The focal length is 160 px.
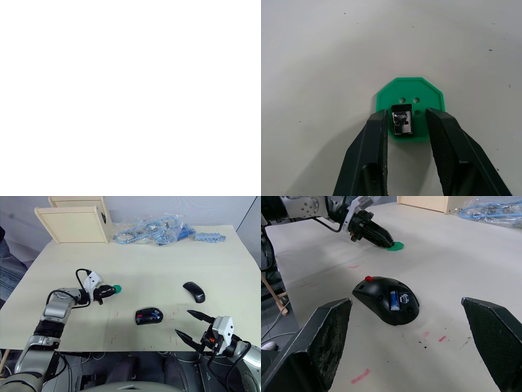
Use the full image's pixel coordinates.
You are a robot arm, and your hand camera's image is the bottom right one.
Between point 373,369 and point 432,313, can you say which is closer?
point 373,369

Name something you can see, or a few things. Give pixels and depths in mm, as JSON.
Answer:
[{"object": "blue-and-white battery", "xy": [393, 300], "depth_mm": 212}]

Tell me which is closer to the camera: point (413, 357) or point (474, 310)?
point (474, 310)

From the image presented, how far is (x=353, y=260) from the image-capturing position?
359 millimetres

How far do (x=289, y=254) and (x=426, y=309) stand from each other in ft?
1.255

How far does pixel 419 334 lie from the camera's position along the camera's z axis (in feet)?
0.648

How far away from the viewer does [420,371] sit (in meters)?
0.161

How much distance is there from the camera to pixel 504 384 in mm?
66

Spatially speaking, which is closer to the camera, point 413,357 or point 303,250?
point 413,357

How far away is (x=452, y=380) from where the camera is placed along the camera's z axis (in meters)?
0.151

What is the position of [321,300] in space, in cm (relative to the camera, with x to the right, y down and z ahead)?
(-11.3, 1.1, 25.9)

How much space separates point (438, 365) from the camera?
0.164 m

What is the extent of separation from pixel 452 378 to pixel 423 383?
0.028 metres

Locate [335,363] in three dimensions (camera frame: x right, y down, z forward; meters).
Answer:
(-0.026, 0.033, 0.075)

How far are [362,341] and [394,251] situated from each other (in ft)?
0.808

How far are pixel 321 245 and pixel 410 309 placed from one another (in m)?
0.355

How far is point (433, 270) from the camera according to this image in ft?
0.995

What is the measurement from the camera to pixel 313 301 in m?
0.258
